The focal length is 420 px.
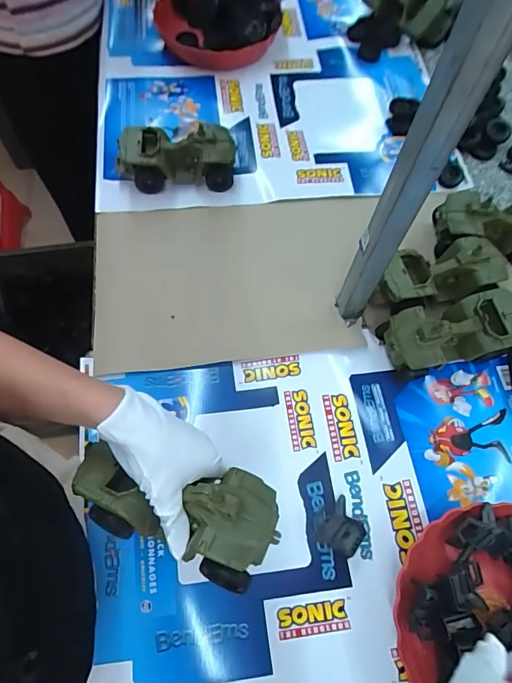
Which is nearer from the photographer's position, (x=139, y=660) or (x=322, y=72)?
(x=139, y=660)

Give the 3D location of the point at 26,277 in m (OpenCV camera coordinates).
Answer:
(-0.640, -0.176, 1.151)

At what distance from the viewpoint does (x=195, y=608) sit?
43.9cm

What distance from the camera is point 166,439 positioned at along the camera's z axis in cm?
34.0

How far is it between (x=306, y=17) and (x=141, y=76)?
1.246 feet

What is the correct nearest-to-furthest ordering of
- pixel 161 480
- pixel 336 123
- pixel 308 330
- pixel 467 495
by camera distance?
pixel 161 480 → pixel 467 495 → pixel 308 330 → pixel 336 123

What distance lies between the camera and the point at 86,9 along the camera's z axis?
807mm

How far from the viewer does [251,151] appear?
2.431 feet

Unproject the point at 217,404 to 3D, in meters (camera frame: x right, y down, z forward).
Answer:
(-0.052, 0.085, 0.548)

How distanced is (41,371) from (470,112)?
379 mm

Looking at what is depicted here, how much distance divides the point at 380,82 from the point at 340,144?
0.204m

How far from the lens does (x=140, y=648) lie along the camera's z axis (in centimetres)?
42.2

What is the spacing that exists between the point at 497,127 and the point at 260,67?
0.443m

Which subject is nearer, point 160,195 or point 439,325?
point 439,325

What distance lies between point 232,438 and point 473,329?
336mm

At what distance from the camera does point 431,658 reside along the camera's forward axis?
0.423 metres

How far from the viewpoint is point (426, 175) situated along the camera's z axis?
1.256 feet

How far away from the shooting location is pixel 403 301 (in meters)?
0.552

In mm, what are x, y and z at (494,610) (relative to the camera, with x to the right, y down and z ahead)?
(259, 294, 449)

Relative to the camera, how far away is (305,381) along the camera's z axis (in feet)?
1.836

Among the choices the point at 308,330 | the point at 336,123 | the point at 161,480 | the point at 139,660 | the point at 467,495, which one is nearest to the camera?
the point at 161,480

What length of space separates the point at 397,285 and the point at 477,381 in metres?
0.171

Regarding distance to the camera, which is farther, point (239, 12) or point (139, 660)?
point (239, 12)
